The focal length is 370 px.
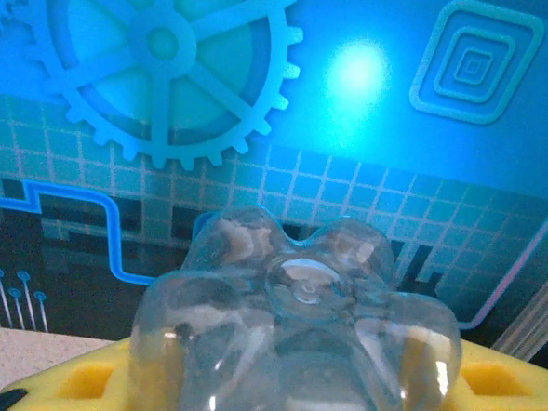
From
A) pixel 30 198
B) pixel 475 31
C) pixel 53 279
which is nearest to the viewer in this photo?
pixel 475 31

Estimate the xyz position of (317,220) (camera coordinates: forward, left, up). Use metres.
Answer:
(0.495, -0.060, -0.021)

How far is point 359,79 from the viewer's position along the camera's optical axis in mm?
398

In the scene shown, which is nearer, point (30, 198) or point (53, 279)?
point (30, 198)

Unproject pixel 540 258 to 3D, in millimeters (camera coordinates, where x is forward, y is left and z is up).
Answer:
(519, -392, -77)

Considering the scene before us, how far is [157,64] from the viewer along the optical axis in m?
0.394

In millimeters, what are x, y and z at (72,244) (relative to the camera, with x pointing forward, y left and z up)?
(518, 285, -55)

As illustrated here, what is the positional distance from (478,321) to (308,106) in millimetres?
466

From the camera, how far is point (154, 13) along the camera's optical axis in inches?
14.54

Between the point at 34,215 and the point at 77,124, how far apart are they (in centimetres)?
15.7

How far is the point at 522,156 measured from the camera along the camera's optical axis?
439 mm

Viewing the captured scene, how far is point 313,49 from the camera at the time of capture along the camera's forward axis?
385 millimetres

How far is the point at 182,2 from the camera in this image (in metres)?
0.364

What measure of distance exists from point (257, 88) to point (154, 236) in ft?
0.820

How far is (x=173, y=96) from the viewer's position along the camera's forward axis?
0.412 meters

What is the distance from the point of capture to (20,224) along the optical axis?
1.641 feet

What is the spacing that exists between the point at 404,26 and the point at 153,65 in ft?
0.872

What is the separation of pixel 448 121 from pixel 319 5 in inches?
7.73

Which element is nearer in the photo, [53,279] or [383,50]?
[383,50]

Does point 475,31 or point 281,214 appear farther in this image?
point 281,214

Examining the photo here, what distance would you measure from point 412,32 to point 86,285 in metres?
0.557

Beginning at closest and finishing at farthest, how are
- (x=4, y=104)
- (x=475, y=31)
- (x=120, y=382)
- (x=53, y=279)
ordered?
(x=120, y=382) → (x=475, y=31) → (x=4, y=104) → (x=53, y=279)

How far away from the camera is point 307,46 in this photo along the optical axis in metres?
0.383
